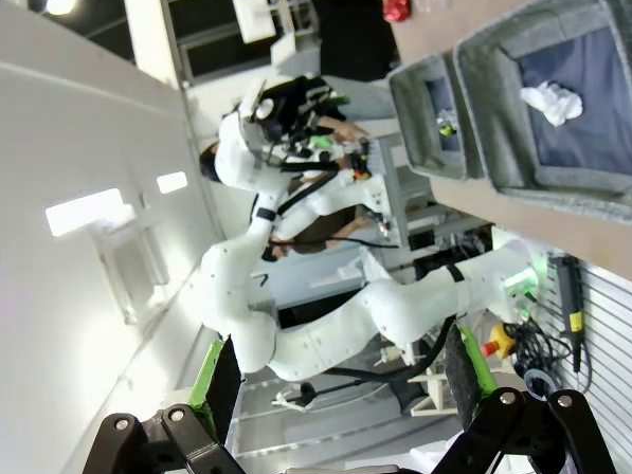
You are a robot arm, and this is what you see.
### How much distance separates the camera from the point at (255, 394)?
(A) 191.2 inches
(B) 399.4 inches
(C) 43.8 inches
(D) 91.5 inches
(A)

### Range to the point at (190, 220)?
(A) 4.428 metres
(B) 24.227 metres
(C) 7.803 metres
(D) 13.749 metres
(A)

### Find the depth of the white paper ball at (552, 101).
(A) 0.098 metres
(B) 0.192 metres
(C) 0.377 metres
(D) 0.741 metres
(C)

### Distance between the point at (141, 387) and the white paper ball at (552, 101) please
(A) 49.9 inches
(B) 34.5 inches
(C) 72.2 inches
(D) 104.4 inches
(D)

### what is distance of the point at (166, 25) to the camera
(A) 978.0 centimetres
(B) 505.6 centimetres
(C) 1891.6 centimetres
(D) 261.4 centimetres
(B)

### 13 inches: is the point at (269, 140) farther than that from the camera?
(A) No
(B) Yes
(B)

